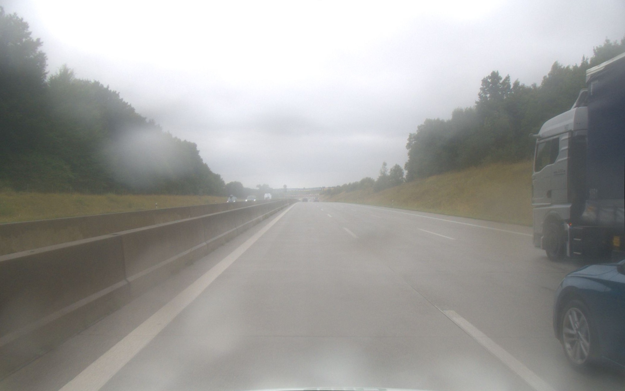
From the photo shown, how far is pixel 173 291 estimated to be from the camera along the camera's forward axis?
323 inches

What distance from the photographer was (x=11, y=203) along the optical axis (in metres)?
48.8

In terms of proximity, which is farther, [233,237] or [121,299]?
[233,237]

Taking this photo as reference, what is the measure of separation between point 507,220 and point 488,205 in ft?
46.7

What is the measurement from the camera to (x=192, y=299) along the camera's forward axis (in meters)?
7.65

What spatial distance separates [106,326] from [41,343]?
1172 mm

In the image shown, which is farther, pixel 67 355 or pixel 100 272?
pixel 100 272

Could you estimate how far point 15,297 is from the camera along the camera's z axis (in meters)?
4.61

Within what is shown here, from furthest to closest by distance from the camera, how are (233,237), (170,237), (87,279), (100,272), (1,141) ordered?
(1,141)
(233,237)
(170,237)
(100,272)
(87,279)

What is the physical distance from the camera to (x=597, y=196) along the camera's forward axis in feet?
36.3

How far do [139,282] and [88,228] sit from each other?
6.49 metres

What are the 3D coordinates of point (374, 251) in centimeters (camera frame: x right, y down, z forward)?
(157, 156, 1458)

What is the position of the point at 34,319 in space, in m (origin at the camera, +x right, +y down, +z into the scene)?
(-2.63, 1.12, 4.87)

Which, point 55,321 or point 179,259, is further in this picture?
point 179,259

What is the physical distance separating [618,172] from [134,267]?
8.99 meters

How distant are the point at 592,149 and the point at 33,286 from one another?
10.6 m

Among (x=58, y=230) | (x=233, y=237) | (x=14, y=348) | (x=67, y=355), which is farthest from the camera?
(x=233, y=237)

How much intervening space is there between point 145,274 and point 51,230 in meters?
4.47

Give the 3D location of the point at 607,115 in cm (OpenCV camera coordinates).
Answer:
(605, -153, 1099)

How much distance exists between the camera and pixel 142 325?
6.10m

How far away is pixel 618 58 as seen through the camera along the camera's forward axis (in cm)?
1011

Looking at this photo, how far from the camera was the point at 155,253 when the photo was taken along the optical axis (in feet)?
29.5

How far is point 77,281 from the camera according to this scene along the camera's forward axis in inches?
231
